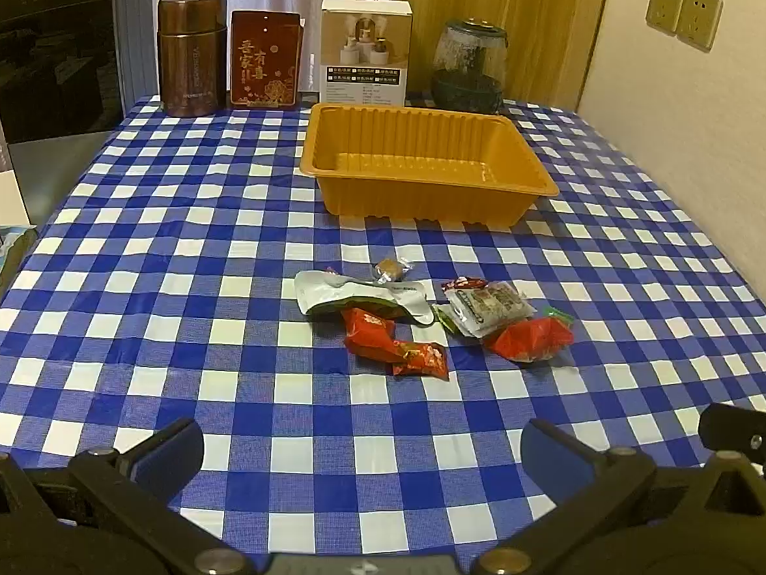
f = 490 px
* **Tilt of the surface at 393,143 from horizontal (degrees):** 75
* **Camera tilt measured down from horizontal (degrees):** 40
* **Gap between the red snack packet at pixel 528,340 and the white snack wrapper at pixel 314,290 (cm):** 4.8
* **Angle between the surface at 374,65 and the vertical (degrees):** 4
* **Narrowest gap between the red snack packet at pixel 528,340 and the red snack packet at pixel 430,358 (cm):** 3.9
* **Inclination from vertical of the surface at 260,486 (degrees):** 90
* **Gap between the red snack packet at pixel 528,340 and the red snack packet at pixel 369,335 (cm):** 7.6
